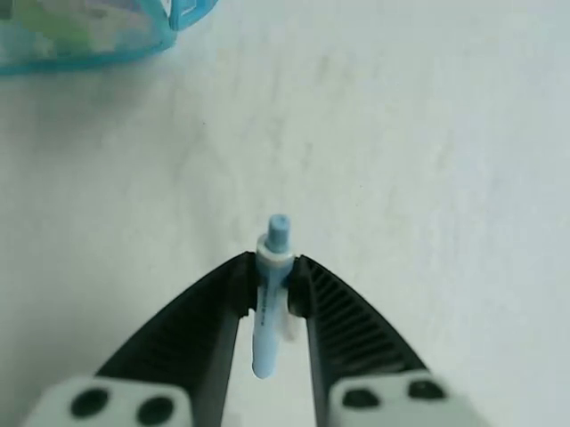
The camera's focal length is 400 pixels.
range the surface at column 255, row 29 to the surface at column 267, row 165	8.7 centimetres.
the surface at column 138, row 357–the surface at column 237, row 371 distance	17.9 centimetres.
estimated 3D distance, the surface at column 329, row 256 to the surface at column 202, row 165	10.1 centimetres.
which nearer the surface at column 138, row 357 or the surface at column 329, row 256	The surface at column 138, row 357.
lens-to-surface at column 202, row 165 distance	25.7 centimetres.
the surface at column 255, row 29 z distance from camera	25.9 centimetres.
the surface at column 267, row 165 camera range	26.0 centimetres.
sensor-to-surface at column 237, row 371 distance	25.4 centimetres.
